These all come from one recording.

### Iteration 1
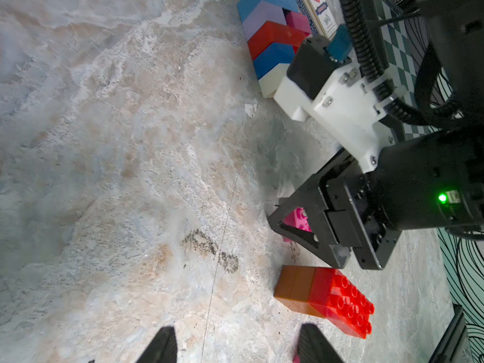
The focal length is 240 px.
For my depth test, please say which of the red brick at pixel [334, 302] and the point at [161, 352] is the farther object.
red brick at pixel [334, 302]
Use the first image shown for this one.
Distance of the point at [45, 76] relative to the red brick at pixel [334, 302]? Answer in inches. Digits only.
9.7

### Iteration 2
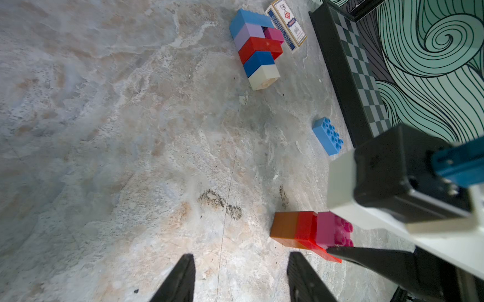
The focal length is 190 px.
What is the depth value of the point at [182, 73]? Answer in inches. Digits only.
8.7

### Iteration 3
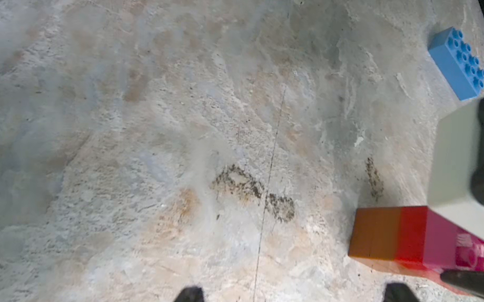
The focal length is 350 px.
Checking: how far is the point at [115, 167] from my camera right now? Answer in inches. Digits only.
7.2
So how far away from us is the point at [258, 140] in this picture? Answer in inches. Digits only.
8.7
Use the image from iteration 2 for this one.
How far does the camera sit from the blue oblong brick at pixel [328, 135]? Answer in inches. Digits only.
13.6
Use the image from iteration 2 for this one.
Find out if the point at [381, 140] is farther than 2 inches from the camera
yes
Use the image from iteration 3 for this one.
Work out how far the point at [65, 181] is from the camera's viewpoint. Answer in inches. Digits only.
6.8
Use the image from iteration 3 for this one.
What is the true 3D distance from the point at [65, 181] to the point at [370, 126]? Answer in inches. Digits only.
7.9
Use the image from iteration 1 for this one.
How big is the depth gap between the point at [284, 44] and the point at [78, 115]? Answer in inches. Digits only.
4.2
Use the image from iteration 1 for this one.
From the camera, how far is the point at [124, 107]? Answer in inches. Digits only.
6.9
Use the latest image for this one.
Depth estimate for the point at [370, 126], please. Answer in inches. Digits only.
10.5
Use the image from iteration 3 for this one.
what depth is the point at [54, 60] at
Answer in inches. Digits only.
6.9
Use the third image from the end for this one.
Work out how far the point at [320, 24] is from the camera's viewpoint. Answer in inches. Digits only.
14.1
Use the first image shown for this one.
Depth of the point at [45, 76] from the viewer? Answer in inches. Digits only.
5.9
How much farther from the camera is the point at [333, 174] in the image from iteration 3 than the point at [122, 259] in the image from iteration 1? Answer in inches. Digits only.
3.5
